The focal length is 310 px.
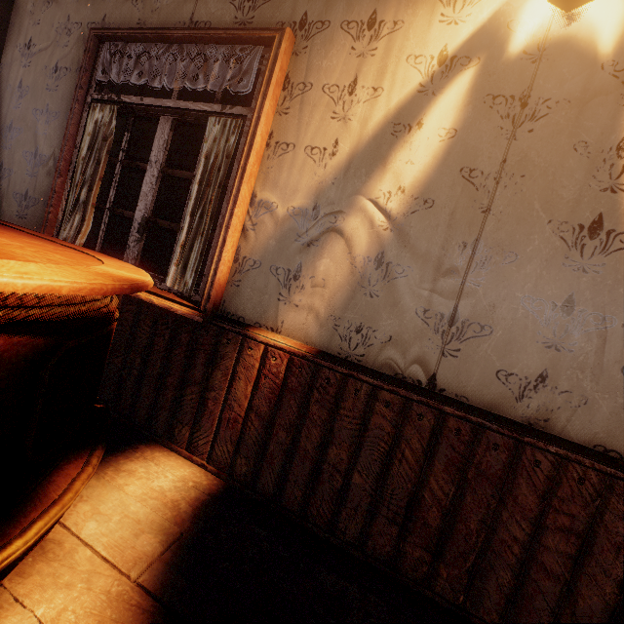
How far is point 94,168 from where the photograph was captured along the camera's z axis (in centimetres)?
216

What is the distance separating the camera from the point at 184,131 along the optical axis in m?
3.91

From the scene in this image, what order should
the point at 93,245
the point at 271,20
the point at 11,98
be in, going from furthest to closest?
the point at 93,245, the point at 11,98, the point at 271,20

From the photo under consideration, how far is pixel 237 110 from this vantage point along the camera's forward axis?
70.2 inches

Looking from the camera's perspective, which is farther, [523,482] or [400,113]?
[400,113]

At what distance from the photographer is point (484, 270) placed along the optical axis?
1392mm

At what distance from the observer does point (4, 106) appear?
2.58 meters

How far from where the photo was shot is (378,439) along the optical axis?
1473 millimetres

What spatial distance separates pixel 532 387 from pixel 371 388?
0.67 metres

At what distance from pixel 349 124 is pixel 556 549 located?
6.89 ft

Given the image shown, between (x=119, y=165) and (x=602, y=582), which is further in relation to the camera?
(x=119, y=165)

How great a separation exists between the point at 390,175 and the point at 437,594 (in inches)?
75.7

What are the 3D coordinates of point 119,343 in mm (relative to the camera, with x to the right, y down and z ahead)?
(-1248, 205, 2021)

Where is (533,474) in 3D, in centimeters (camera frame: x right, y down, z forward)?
(90, 66, 127)

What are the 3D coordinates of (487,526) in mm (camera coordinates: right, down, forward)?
(738, 903, 1316)

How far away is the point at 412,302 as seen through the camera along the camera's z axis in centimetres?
148

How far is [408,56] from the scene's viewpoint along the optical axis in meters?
1.54

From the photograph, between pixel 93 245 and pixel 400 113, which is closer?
pixel 400 113

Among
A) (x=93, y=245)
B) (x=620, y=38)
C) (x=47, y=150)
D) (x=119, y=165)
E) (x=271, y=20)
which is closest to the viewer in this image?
(x=620, y=38)

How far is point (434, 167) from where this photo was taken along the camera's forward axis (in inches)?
58.1

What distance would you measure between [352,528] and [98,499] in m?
1.16

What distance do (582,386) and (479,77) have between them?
56.0 inches

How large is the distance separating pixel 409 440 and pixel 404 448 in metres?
0.05
